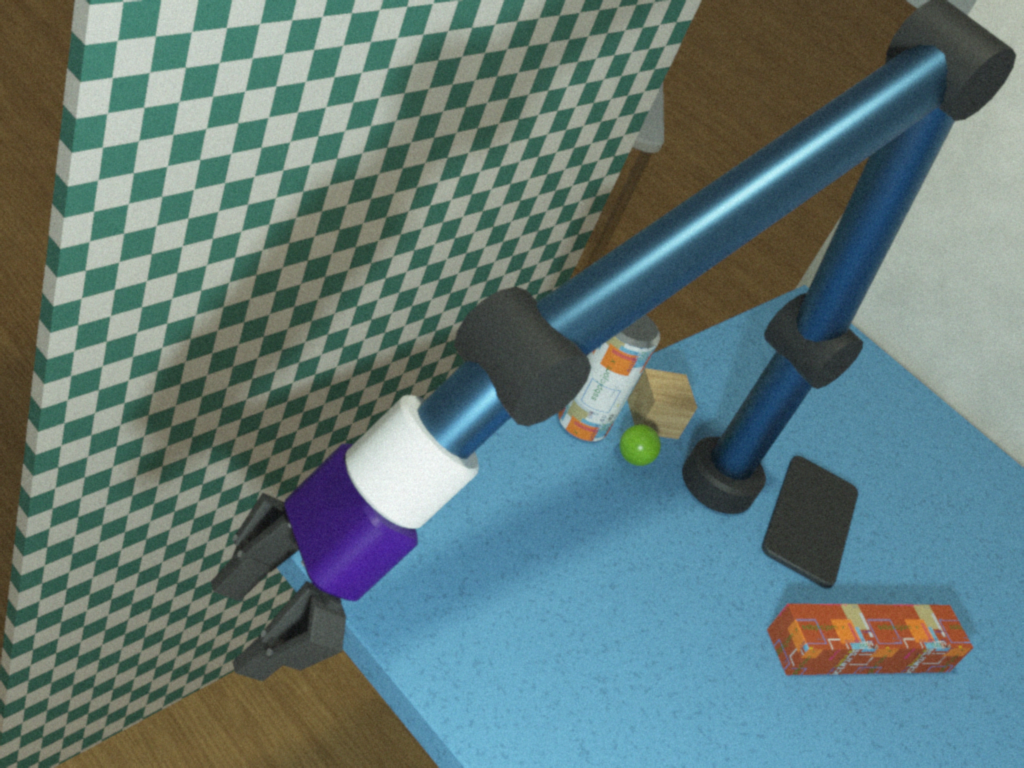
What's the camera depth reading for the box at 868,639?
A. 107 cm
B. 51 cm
A
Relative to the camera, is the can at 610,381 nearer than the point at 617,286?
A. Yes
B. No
B
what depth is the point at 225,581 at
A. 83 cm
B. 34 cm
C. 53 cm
A
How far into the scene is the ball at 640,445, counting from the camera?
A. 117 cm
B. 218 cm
A
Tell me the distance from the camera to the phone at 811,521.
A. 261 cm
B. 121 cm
B
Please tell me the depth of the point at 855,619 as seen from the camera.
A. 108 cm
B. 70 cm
A
